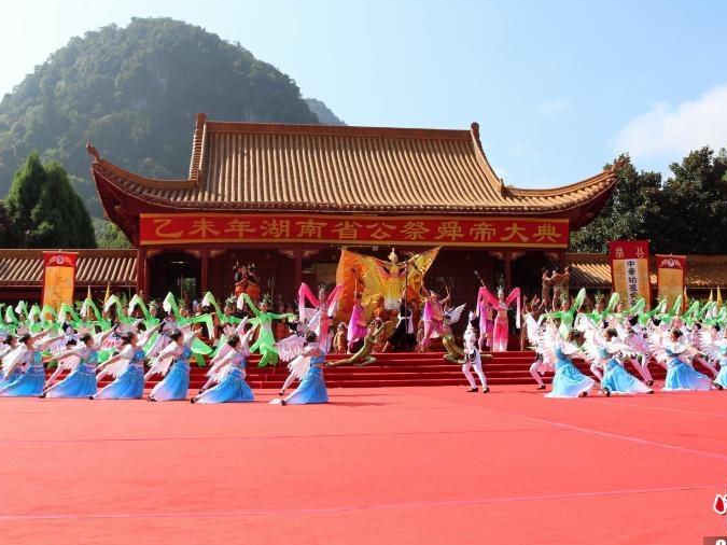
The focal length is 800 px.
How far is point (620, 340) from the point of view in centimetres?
1255

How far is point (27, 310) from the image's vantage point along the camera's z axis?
22.5m

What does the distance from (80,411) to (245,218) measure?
11.1 m

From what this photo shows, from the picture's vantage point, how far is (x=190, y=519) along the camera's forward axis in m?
4.10

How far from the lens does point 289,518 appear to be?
412 cm

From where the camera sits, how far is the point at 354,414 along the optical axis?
9662 millimetres

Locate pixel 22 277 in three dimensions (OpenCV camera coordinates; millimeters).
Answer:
(-9550, 129, 22814)

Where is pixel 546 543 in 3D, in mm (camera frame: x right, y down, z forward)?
(829, 1224, 3614)

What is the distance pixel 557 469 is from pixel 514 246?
1620cm

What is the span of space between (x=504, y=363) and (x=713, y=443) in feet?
34.0

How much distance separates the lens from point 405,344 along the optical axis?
19.0 meters

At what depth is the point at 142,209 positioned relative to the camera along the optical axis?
20422mm

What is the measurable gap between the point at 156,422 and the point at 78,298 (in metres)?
15.6

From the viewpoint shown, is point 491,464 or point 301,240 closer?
point 491,464

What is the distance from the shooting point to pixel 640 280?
69.4 ft

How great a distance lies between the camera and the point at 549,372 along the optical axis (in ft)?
53.3

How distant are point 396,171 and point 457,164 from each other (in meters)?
2.08

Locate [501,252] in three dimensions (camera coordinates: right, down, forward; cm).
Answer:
(376, -55, 2171)

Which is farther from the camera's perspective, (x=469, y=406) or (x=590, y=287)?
(x=590, y=287)

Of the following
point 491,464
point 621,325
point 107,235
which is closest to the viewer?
point 491,464

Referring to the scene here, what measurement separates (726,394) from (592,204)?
33.2ft

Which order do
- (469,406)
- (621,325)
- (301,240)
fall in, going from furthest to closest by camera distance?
(301,240) > (621,325) > (469,406)
